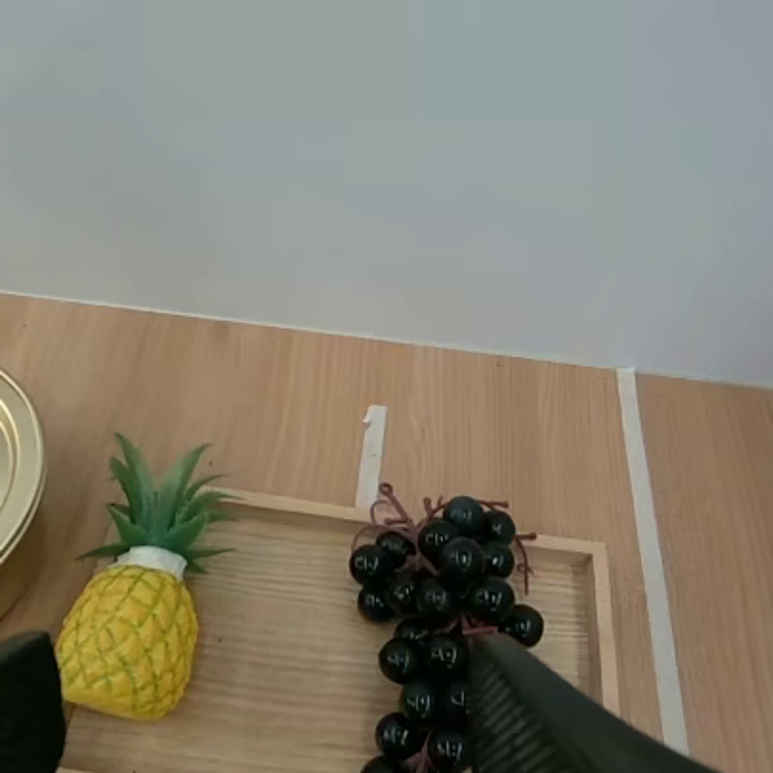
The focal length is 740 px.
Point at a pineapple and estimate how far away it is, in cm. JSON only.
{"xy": [125, 647], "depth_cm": 30.6}
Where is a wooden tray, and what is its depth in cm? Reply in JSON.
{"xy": [264, 743], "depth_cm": 34.2}
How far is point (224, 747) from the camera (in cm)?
34.0
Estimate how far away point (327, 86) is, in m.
0.36
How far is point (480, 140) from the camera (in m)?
0.38
